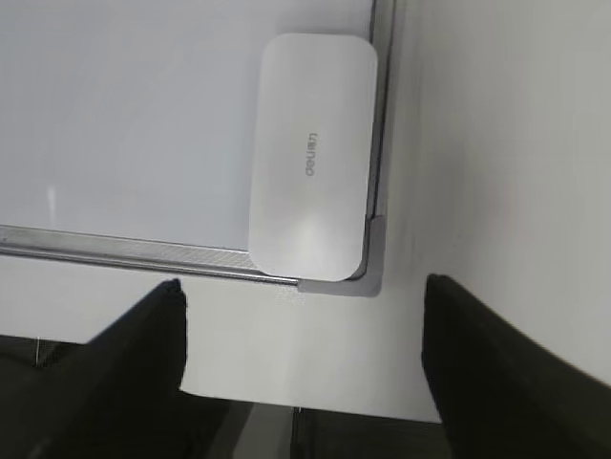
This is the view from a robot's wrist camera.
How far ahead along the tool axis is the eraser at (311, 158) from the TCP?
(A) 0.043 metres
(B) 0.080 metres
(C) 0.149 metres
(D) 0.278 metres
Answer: (C) 0.149 metres
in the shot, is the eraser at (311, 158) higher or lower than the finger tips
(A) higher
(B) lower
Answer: (A) higher
